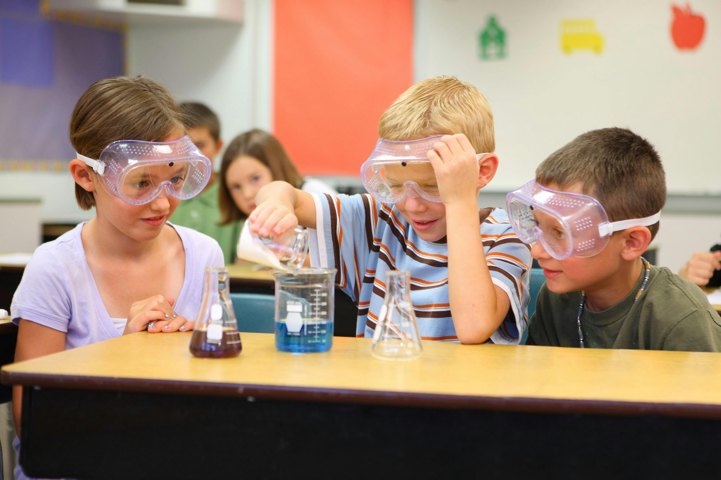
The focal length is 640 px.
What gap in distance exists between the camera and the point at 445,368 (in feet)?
3.50

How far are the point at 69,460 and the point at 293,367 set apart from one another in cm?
37

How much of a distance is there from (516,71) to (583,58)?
48 cm

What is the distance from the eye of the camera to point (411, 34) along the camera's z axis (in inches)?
197

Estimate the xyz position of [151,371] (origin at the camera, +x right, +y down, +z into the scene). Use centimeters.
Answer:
(-33, 21, 102)

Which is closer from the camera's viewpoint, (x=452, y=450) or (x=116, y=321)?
(x=452, y=450)

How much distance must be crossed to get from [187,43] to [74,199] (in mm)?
1721

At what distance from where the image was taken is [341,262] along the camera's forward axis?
5.43 ft

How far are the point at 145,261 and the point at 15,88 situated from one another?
4125 millimetres

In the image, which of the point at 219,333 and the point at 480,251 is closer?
the point at 219,333

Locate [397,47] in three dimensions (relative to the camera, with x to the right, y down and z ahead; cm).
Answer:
(29, -152, 505)

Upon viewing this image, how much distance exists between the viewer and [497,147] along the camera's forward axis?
15.7 ft

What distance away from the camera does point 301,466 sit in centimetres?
98

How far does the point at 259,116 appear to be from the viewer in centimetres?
548

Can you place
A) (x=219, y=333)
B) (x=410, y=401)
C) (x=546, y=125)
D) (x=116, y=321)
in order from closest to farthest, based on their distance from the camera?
(x=410, y=401), (x=219, y=333), (x=116, y=321), (x=546, y=125)

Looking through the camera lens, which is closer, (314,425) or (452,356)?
(314,425)

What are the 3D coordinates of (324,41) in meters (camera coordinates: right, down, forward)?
(-0.29, -1.61, 5.22)

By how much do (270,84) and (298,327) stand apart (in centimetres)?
453

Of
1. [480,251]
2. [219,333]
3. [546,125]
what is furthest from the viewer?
[546,125]

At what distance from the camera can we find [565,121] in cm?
466

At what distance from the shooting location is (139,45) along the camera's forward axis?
5.72 meters

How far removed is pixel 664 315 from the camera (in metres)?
1.38

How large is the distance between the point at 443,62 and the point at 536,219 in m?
3.79
